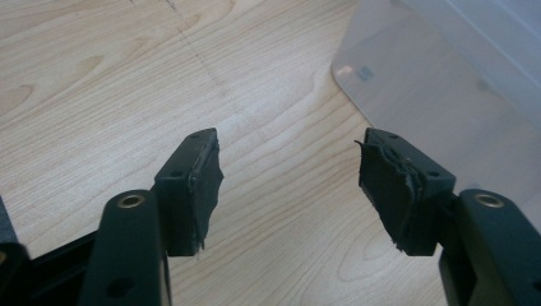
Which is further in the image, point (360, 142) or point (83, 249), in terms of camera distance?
point (360, 142)

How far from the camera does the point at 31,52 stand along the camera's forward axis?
0.669ft

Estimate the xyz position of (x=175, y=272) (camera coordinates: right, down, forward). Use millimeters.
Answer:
(-55, 71, 162)

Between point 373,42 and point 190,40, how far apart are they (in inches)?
5.47

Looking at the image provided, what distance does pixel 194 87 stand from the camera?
20.6cm

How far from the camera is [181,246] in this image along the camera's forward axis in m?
0.081

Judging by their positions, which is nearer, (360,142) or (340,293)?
(340,293)

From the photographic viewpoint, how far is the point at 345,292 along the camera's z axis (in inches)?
6.59

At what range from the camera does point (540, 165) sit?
12.0cm

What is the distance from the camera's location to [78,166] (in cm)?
17.9

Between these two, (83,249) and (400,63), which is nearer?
(83,249)

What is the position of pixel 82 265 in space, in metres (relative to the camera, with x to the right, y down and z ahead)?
(-0.044, 0.027, 0.065)

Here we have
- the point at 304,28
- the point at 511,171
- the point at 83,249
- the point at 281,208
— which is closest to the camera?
the point at 83,249

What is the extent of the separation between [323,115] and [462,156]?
0.092 metres

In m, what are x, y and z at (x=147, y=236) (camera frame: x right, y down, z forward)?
(-0.027, 0.018, 0.060)

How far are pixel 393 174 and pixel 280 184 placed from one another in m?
0.106

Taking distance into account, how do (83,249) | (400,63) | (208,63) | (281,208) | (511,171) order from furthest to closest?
(208,63)
(281,208)
(400,63)
(511,171)
(83,249)

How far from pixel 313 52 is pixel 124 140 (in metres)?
0.159

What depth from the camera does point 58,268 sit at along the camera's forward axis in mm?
64

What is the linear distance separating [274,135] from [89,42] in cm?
16.1

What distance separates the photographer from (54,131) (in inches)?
7.29

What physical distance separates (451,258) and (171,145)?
0.167 meters

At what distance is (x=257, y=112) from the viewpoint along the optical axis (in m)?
0.204
